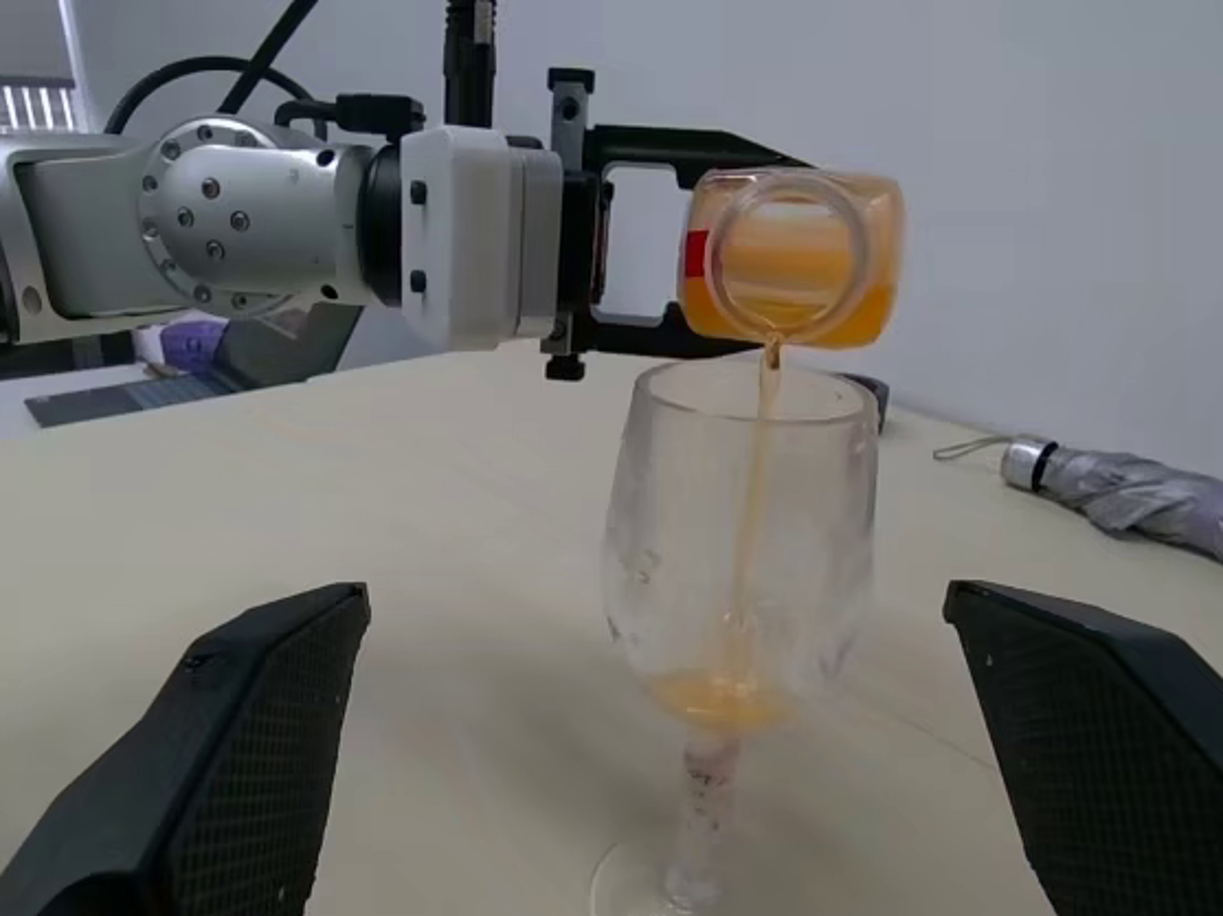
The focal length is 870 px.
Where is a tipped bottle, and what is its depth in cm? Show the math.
Pixel: (793, 260)
Opposite edges: (683, 248), (900, 266)
Span in pixels = √((900 − 683)² + (266 − 248)²) = 218 px
Real span ≈ 5.1 cm
Depth = focal length × real span ÷ span in pixels = 870 × 5.1 ÷ 218 = 20.4 cm
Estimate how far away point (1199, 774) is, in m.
0.06
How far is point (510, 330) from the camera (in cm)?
21.1
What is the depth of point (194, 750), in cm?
6.4
